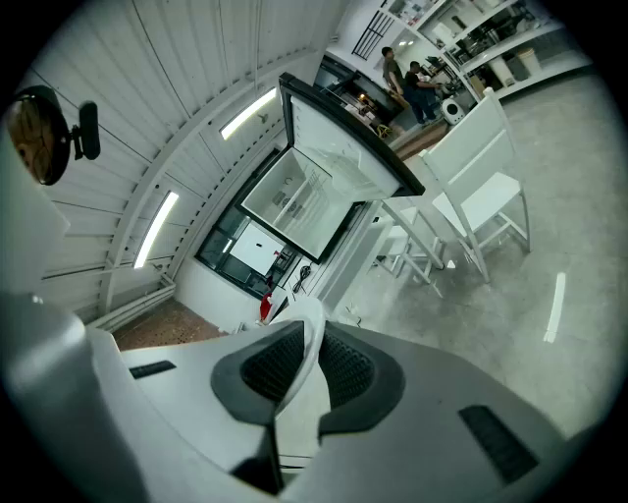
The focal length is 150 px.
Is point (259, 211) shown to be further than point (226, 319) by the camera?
No

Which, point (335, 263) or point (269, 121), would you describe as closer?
point (335, 263)

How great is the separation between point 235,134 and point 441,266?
149.37 inches

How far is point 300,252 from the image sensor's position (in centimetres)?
66.4

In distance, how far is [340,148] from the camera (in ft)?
1.378

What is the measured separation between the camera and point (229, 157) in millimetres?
2765

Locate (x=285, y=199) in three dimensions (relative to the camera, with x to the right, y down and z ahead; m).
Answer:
(-0.165, -0.287, 0.849)

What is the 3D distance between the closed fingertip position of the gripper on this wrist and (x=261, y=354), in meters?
0.047

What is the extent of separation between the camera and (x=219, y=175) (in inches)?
113.98

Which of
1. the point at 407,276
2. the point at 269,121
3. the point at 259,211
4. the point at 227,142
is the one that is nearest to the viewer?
the point at 259,211

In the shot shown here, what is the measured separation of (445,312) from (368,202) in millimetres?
774

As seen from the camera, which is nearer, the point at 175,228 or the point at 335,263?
the point at 335,263

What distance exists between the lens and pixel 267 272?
10.840ft

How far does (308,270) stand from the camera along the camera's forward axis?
0.800 m

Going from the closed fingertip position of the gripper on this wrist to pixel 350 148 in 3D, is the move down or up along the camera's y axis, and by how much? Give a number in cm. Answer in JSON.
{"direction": "up", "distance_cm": 34.6}

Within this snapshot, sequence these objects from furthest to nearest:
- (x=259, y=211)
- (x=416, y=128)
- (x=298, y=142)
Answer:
(x=416, y=128) → (x=259, y=211) → (x=298, y=142)

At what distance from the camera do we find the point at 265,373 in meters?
0.064

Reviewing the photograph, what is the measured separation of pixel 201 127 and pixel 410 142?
3.021 metres

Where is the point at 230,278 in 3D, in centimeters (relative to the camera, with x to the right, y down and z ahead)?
(-210.8, 77.2, 346.4)

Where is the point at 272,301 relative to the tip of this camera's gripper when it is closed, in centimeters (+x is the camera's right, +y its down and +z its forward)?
(-83.4, 104.4, 282.0)

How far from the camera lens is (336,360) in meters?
0.083

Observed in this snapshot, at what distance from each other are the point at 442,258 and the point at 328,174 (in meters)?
0.936

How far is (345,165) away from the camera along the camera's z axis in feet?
1.632

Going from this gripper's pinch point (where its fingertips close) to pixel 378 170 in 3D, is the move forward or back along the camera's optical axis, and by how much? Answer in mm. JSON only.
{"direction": "forward", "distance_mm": 238}

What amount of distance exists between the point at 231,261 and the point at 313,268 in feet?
11.155

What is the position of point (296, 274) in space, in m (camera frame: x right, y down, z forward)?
(-0.114, 0.187, 1.041)

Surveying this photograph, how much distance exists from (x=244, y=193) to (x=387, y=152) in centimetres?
56.0
